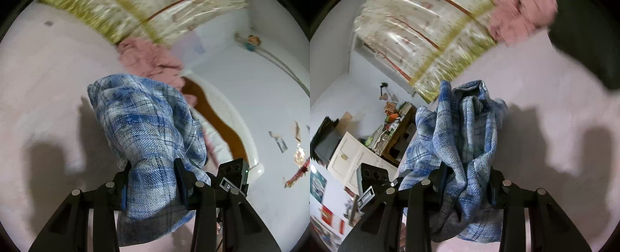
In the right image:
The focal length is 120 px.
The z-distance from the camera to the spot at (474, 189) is 8 cm.
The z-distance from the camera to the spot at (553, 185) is 9 cm.
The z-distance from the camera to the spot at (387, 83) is 155 cm.
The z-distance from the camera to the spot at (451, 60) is 112 cm.
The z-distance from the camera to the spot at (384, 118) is 162 cm.
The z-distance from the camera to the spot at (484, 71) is 58 cm.
